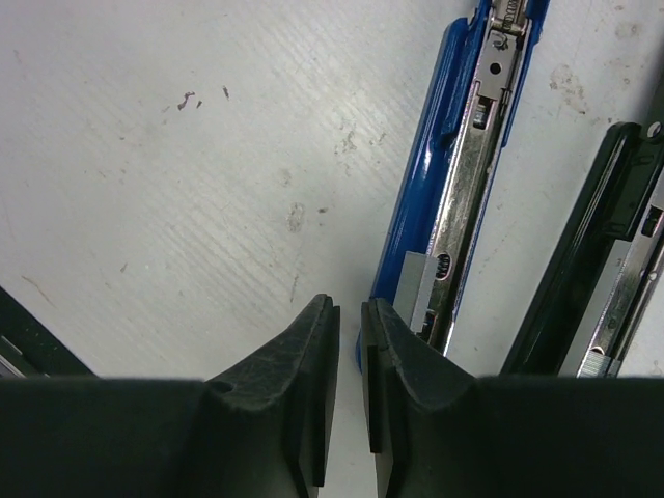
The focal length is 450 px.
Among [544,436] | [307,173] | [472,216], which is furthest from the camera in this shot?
[307,173]

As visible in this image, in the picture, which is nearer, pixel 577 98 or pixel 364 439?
pixel 577 98

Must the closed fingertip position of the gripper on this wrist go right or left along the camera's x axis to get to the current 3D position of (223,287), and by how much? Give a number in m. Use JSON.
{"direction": "left", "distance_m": 0.050}

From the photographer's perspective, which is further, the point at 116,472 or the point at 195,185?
the point at 195,185

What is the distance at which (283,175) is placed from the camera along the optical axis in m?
0.18

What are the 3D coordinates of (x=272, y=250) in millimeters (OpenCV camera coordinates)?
(-24, 1, 187)

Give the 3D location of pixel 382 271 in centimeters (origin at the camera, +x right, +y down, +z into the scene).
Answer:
(2.1, 0.9, 18.4)

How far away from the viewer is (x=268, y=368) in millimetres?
85

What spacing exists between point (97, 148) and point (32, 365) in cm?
9.7

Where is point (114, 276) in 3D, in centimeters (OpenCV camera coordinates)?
(-8.9, 1.1, 18.9)

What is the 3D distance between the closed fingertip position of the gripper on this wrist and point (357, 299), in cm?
4.1

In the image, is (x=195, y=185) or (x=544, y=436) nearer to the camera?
(x=544, y=436)

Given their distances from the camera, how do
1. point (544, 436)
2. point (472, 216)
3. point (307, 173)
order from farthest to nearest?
point (307, 173)
point (472, 216)
point (544, 436)

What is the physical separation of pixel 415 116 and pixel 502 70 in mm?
38

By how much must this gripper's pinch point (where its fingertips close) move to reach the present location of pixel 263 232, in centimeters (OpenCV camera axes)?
(-3.4, -2.5, 3.7)

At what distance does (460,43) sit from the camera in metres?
0.17

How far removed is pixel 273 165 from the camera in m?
0.18

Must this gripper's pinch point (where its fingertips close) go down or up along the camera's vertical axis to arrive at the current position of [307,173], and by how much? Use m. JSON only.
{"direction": "up", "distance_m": 0.048}

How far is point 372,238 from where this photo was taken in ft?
0.61

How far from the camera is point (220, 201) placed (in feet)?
0.61

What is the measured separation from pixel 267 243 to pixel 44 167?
0.09 metres

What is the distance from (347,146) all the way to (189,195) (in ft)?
0.22

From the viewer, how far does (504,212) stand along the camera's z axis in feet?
0.60

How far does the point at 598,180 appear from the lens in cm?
17.5

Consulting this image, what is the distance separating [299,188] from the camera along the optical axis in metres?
0.18

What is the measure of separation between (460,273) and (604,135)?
3.44 inches

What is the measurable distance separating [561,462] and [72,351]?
208 mm
